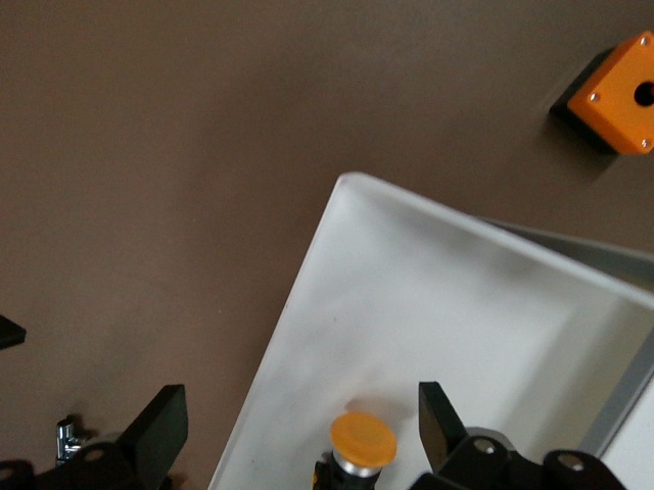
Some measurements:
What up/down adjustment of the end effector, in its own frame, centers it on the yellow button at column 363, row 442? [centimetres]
Move 5.4 cm down.

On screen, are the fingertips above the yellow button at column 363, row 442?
Yes.

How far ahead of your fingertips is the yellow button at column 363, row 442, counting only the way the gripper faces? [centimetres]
4.6 cm or so.

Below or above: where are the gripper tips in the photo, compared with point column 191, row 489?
In the photo, the gripper tips are above point column 191, row 489.

